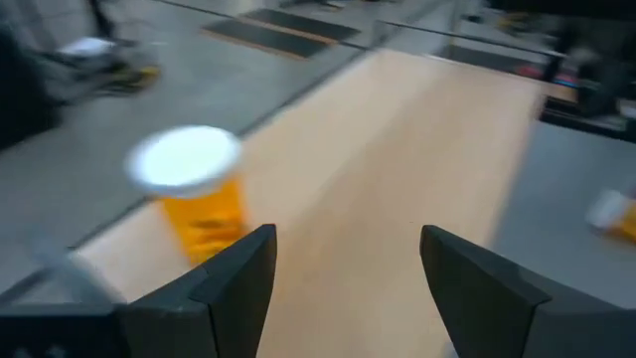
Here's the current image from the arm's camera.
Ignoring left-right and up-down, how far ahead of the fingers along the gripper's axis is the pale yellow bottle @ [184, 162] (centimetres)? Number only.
3.7
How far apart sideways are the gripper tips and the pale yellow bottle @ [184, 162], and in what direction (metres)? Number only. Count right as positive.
-0.070
